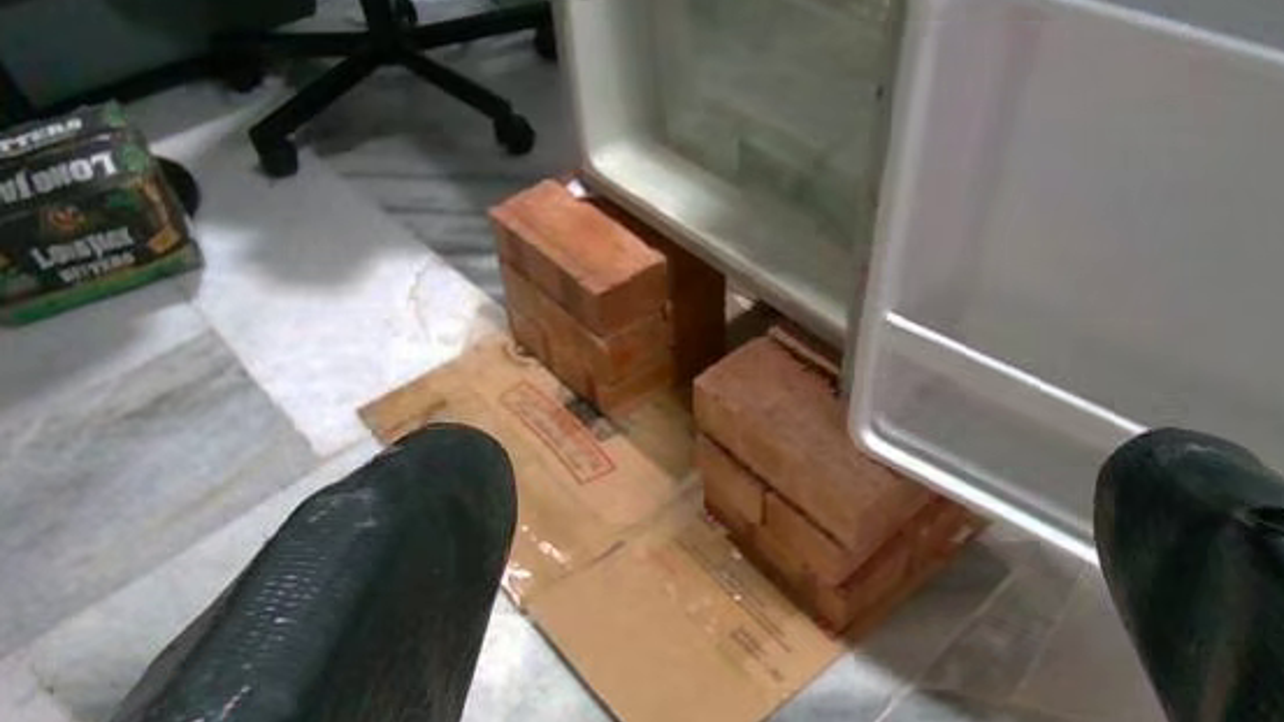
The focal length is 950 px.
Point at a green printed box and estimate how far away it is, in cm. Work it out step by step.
Pixel: (91, 212)
Opposite edges: (94, 105), (101, 298)
Size in the image = √((101 - 94)² + (298 - 105)²) = 193 px
True size ≈ 25.1 cm
Depth = focal length · true size / size in the image = 950 · 25.1 / 193 = 123.5 cm
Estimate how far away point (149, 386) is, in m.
1.120
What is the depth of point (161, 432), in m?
1.074
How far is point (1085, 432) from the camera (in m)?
0.619
